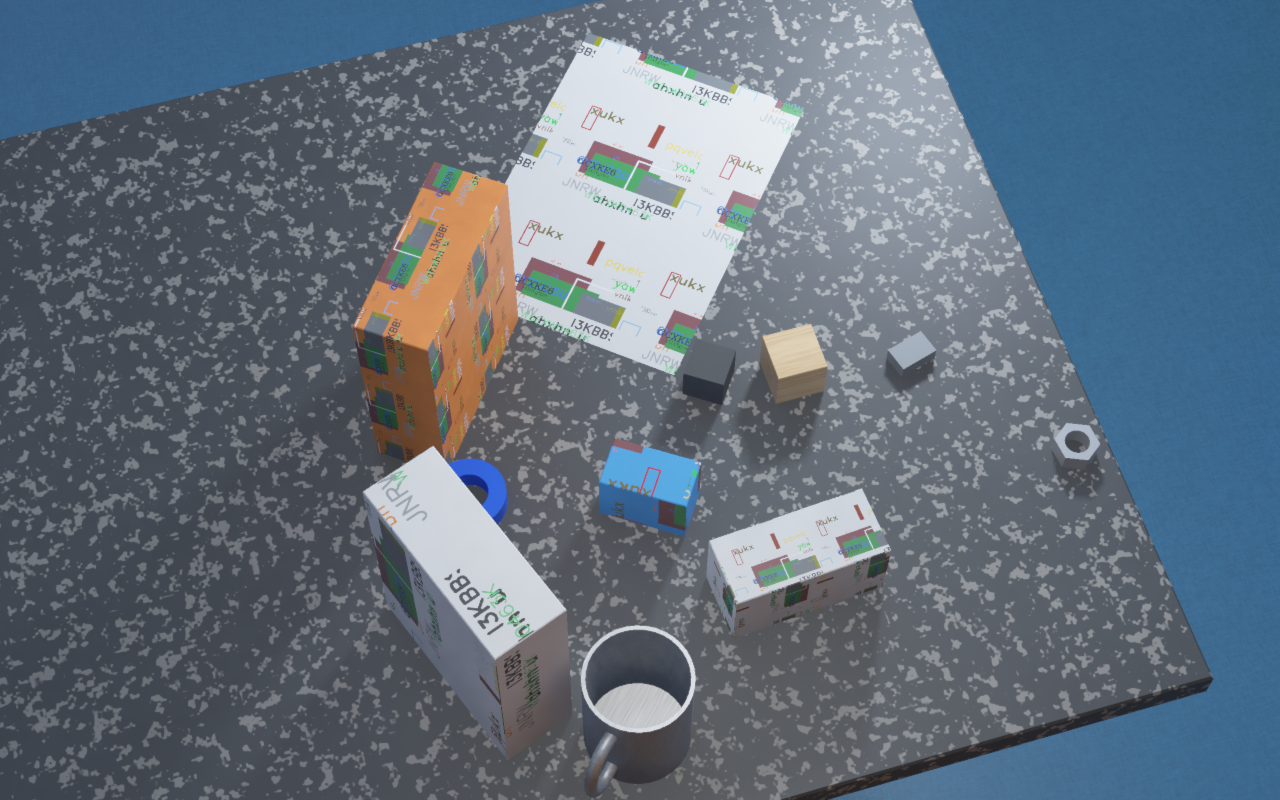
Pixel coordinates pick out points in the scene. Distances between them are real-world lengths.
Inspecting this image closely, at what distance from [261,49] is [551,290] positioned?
54.61 inches

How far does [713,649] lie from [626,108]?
52.3cm

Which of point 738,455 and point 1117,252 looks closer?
point 738,455

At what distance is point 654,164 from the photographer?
2.042 m

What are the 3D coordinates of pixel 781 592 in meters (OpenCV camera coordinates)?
(0.108, 0.147, 1.780)

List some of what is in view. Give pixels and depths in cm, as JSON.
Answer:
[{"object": "box", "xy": [471, 602], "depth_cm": 162.1}]

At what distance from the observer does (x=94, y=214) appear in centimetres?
201.4

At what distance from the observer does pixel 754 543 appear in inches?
70.52

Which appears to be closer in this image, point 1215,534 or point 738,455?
point 738,455

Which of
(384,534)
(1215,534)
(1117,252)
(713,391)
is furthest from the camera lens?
(1117,252)

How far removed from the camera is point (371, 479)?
189.2 cm

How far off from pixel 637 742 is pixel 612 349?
0.391 metres

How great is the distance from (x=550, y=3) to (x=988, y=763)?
1242mm

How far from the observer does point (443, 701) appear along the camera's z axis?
1.800 m

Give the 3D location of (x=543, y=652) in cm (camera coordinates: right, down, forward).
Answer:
(-6.8, 17.9, 165.2)

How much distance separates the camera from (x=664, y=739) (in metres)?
1.698

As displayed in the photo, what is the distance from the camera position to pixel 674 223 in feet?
6.602

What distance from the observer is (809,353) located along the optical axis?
1902mm
